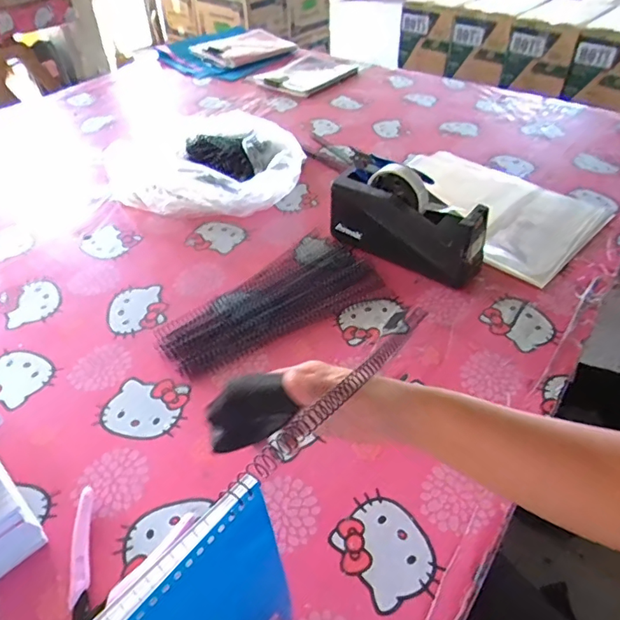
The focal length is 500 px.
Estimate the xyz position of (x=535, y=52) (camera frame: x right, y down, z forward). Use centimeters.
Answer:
(91.9, -105.2, 203.8)

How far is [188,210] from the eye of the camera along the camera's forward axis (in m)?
0.754

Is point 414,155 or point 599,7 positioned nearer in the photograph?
point 414,155

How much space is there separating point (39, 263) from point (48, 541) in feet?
1.324

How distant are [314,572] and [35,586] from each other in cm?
22.0

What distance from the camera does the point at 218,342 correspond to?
57.5 centimetres

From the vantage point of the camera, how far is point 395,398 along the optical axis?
0.351m

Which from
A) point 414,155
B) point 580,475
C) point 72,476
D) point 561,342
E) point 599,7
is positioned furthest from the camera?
point 599,7

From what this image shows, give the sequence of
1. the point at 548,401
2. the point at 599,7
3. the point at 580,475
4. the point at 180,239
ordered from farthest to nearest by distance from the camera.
1. the point at 599,7
2. the point at 180,239
3. the point at 548,401
4. the point at 580,475

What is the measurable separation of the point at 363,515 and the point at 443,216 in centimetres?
36.1

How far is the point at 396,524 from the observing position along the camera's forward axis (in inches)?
16.80

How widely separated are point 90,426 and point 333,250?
0.370 m

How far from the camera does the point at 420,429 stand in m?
0.364

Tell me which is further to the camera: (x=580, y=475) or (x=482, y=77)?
(x=482, y=77)

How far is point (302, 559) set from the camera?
407 millimetres

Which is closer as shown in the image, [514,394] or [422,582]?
[422,582]

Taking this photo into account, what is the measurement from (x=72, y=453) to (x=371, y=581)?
29.9cm

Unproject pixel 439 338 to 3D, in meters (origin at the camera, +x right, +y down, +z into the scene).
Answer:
(0.150, 0.034, 0.580)

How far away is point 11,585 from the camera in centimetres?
39.3

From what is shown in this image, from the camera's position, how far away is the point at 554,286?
640mm

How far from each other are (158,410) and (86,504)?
0.111 metres

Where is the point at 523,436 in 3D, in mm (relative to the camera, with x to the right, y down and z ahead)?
(157, 93, 367)

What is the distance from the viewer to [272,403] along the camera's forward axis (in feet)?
1.005
